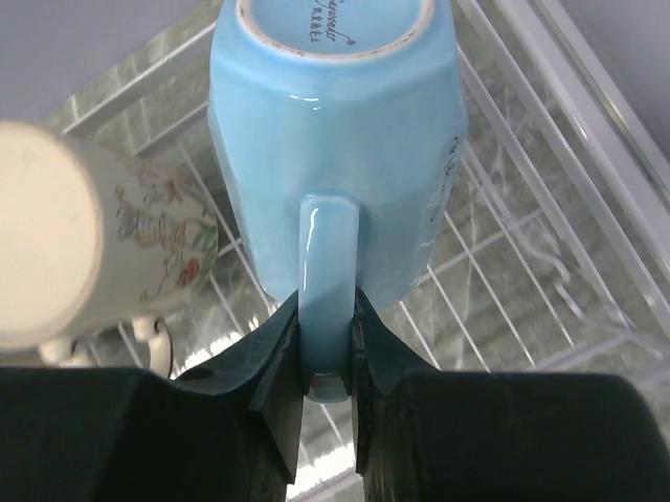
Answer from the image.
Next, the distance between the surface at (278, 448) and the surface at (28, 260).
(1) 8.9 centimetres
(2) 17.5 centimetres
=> (2) 17.5 centimetres
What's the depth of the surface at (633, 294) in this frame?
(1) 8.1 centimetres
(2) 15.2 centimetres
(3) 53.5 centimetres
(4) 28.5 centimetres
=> (4) 28.5 centimetres
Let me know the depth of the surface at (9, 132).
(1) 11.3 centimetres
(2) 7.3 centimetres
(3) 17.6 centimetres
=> (3) 17.6 centimetres
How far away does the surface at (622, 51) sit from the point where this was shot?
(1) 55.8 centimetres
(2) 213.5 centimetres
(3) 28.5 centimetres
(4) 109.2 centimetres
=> (3) 28.5 centimetres
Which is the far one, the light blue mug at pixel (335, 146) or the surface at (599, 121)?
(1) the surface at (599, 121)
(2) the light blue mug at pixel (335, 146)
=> (1) the surface at (599, 121)
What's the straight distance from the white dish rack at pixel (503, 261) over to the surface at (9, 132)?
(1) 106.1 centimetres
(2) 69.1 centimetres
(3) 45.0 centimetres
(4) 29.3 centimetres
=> (4) 29.3 centimetres
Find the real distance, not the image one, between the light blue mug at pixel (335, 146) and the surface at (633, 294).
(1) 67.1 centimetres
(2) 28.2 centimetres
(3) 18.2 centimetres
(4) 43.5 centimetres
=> (2) 28.2 centimetres
